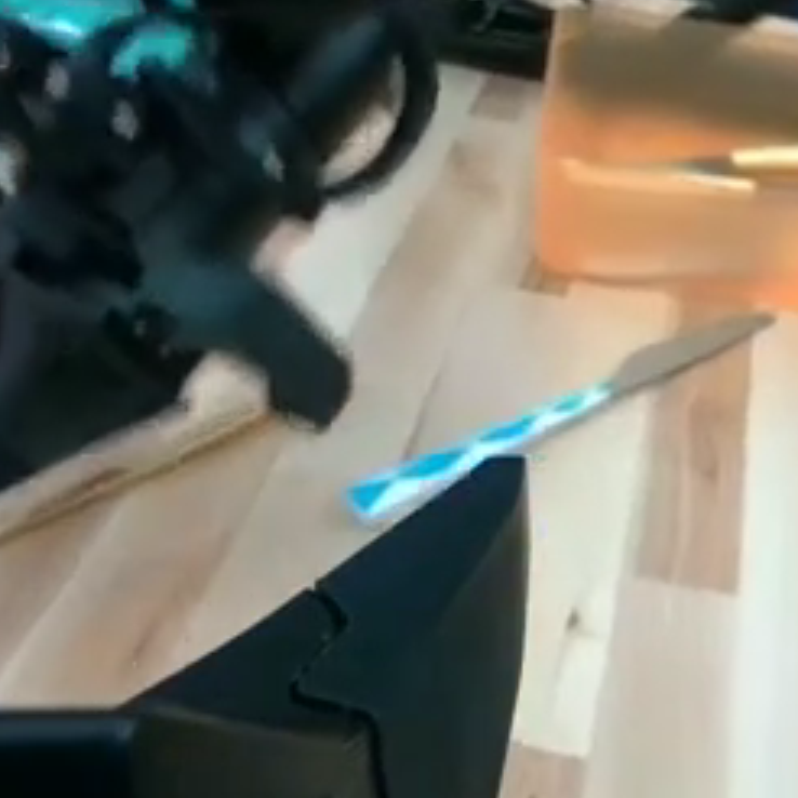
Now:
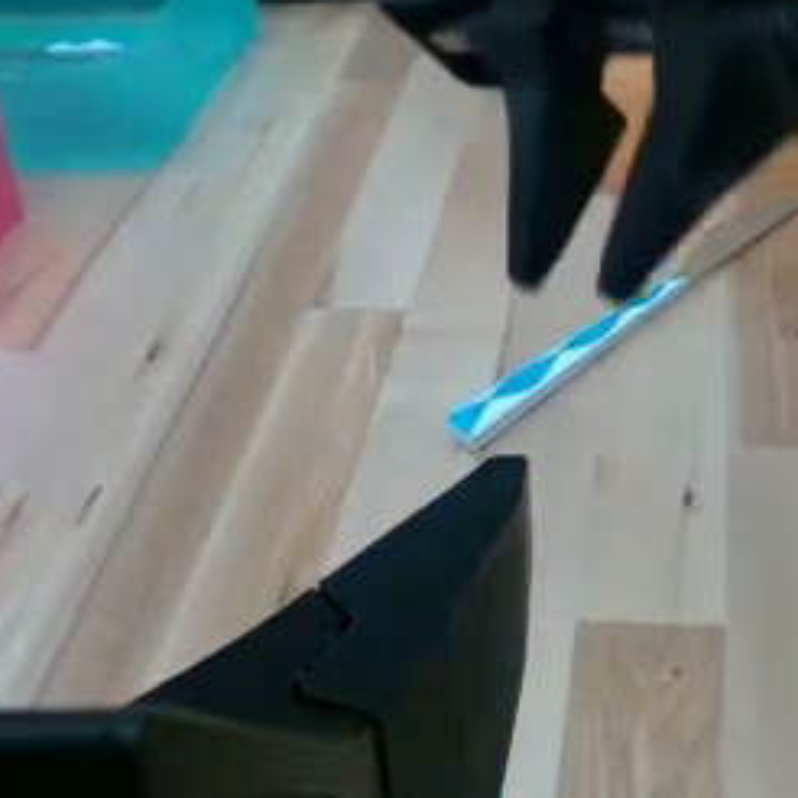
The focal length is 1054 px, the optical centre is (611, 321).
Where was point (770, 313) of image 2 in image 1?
[684, 445]
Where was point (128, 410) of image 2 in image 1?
hidden
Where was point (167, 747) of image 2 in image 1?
on the gripper
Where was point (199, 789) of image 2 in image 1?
on the gripper
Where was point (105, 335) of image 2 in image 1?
hidden
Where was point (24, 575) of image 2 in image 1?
out of view
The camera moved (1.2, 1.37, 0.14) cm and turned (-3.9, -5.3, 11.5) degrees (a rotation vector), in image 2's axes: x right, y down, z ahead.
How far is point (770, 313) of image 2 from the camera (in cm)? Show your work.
Match in image 1: (684, 445)
Lens distortion: small
Without the rotation = (684, 445) rotated by (3.9, 5.3, -11.5) degrees = (798, 347)
Disparity in y = 347 − 313 = 34 px
Pixels from centre = 347 − 321 = 26 px
Depth = (focal length × move down − pixels from centre × move ahead) / disparity = (1054 × 1.37 − 26 × 0.14) / 34 = (1443.98 − 3.64) / 34 = 1440.34 / 34 = 42.4 cm
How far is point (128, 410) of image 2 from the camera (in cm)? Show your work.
Match in image 1: hidden, so can't triangulate
Depth by eye ≈ 41.3 cm
